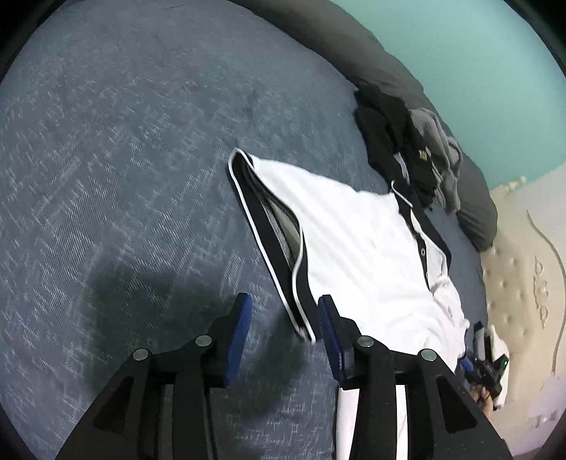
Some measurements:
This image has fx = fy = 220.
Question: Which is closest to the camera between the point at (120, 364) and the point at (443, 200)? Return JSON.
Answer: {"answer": "point at (120, 364)"}

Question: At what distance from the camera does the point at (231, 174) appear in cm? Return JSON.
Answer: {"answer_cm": 16.0}

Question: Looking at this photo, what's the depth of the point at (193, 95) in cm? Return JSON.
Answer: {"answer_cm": 16.5}

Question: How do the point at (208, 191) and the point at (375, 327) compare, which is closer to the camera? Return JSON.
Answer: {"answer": "point at (208, 191)"}

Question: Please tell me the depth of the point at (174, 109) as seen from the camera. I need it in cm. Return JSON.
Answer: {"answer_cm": 14.8}

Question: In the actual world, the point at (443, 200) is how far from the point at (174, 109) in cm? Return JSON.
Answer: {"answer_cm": 88.5}

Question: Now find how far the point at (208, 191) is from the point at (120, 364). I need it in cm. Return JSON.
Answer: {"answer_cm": 12.7}

